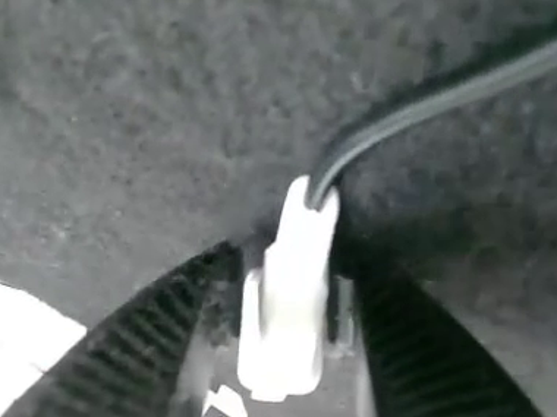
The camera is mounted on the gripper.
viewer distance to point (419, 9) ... 0.070 m
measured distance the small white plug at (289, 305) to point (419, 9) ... 0.064 m
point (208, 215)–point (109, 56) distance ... 0.043 m
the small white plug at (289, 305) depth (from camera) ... 0.119 m
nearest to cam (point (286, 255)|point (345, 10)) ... point (345, 10)
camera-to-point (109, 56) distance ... 0.099 m
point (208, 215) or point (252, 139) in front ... point (252, 139)
